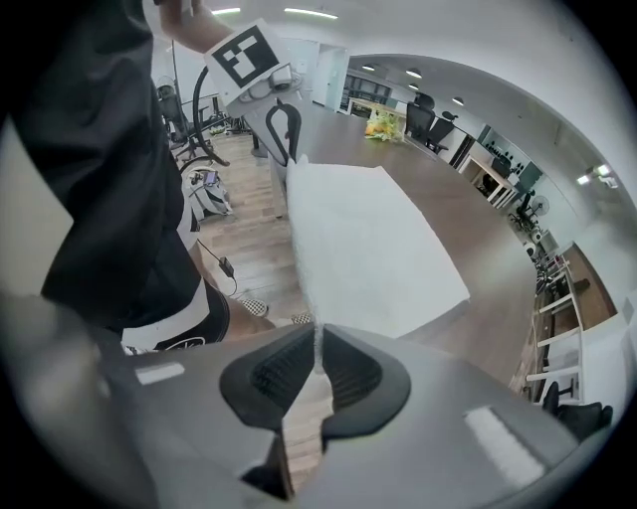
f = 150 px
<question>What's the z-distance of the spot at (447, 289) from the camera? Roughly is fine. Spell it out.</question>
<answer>Sixteen centimetres</answer>
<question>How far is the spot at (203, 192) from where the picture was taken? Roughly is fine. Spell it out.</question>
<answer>Eighty-six centimetres</answer>
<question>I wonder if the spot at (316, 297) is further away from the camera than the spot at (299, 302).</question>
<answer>No</answer>
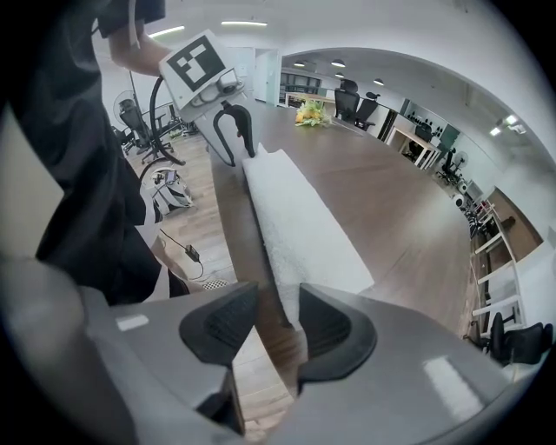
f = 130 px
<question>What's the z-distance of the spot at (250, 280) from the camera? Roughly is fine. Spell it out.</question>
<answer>Twelve centimetres</answer>
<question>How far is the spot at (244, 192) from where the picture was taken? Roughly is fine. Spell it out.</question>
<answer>Twenty centimetres</answer>
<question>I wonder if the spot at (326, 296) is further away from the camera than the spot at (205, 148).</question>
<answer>No</answer>
